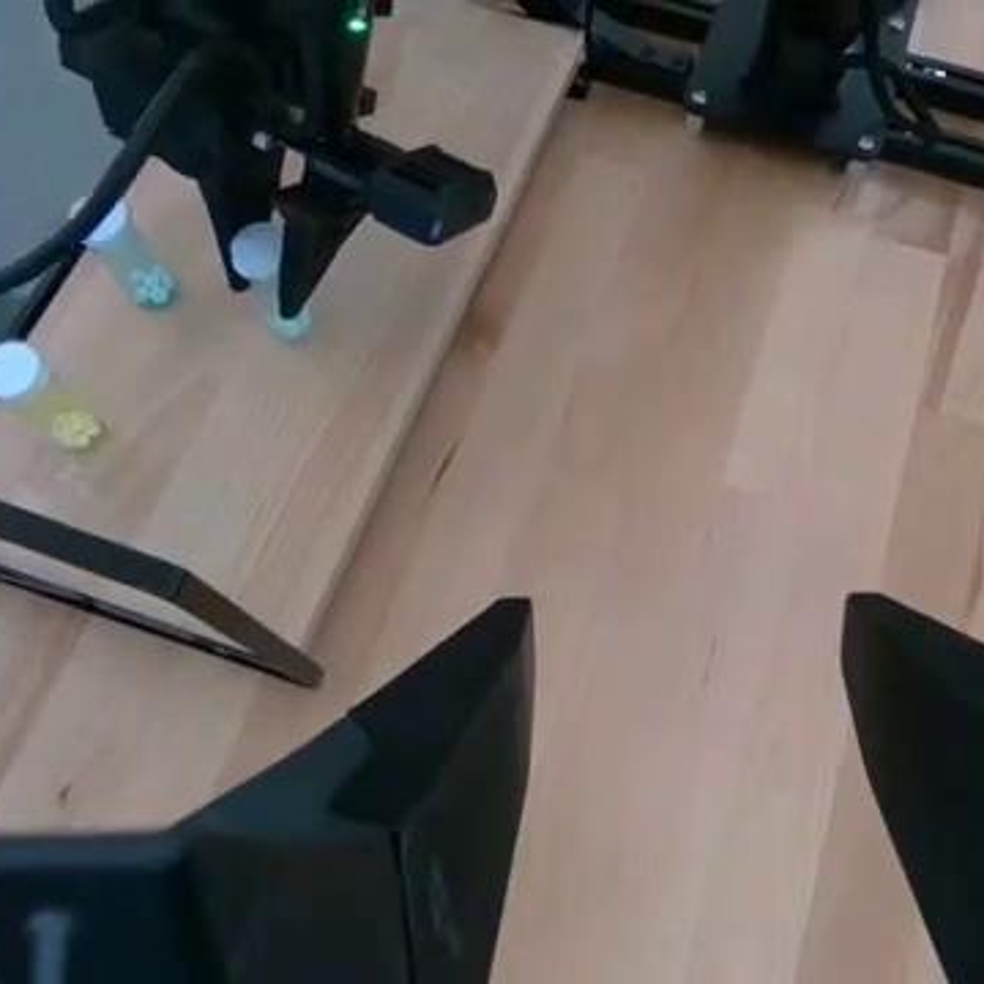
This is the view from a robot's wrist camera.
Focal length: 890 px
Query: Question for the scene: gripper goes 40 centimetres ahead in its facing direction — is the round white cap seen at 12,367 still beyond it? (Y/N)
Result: N.
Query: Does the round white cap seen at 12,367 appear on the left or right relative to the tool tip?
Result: Hmm, left.
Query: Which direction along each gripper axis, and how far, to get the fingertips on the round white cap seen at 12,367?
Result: Move the gripper 26.6 centimetres left, 2.7 centimetres down and 26.9 centimetres forward.
